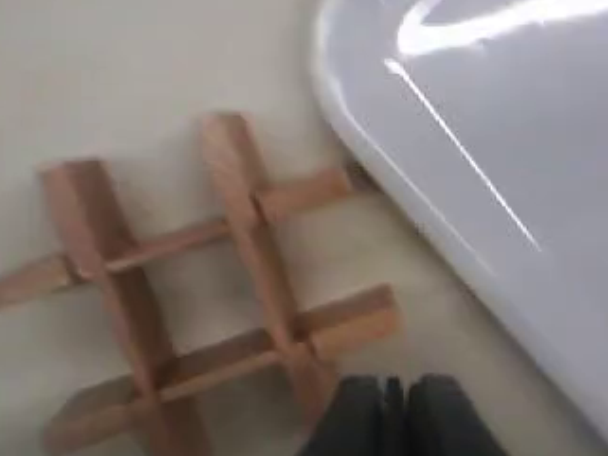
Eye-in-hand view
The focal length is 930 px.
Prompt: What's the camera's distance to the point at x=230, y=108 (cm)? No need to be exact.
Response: 20

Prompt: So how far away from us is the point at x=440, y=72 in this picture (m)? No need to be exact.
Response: 0.20

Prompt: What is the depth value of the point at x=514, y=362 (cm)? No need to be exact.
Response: 20

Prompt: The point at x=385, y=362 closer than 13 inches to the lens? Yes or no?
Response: Yes.

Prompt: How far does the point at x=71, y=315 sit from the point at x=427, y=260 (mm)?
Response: 78

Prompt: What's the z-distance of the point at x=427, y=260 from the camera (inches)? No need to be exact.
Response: 8

